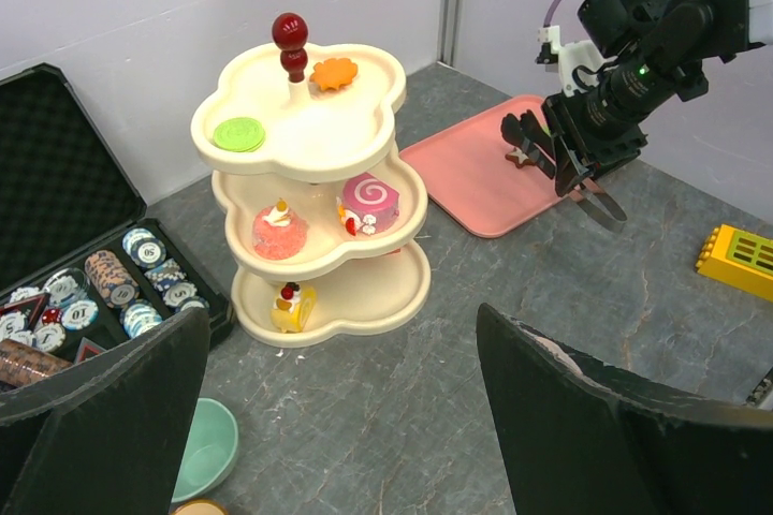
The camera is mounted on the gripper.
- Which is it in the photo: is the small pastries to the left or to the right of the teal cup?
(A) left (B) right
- B
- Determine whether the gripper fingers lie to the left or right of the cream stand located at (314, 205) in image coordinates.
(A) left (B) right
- B
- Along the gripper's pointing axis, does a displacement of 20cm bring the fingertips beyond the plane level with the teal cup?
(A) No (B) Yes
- B
